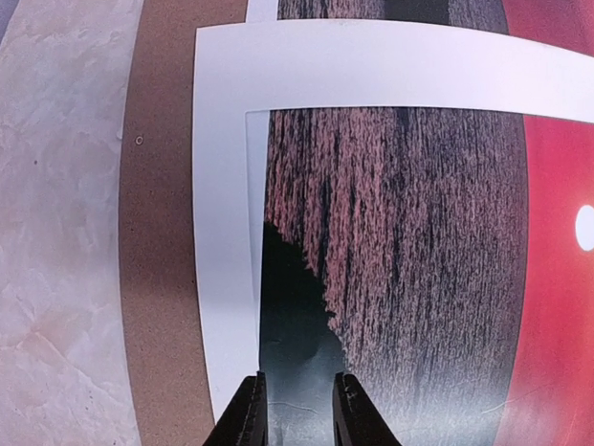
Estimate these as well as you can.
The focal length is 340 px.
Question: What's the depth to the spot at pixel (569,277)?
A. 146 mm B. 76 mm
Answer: A

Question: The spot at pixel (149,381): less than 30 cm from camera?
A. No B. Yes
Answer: B

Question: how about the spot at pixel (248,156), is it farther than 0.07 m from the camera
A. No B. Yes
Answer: B

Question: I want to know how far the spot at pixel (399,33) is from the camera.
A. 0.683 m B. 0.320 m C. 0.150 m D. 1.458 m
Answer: C

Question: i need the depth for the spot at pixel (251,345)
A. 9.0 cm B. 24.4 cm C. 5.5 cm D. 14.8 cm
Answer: D

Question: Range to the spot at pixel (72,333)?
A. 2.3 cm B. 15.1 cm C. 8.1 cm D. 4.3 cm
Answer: B

